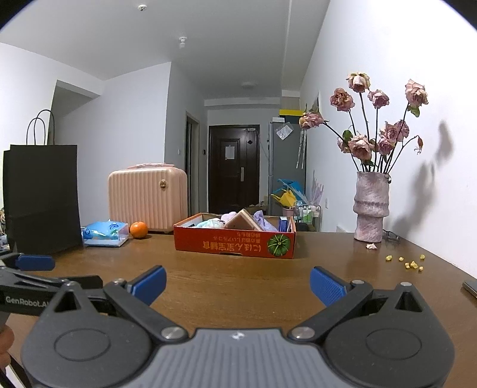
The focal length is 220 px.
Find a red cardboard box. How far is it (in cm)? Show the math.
Location: (229, 241)
Opposite edges: (173, 232), (294, 238)
Size in pixels = √((294 - 173)² + (238 - 232)²) = 121 px
Actual size ≈ 32.0 cm
Distance = focal length × actual size / size in pixels = 220 × 32.0 / 121 = 58.2 cm
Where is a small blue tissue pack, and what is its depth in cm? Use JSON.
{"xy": [101, 233], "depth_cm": 57.9}
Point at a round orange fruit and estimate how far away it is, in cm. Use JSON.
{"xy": [138, 229], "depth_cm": 68.9}
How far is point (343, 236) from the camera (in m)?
0.737
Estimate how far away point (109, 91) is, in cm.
276.5
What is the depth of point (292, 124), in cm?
302.8
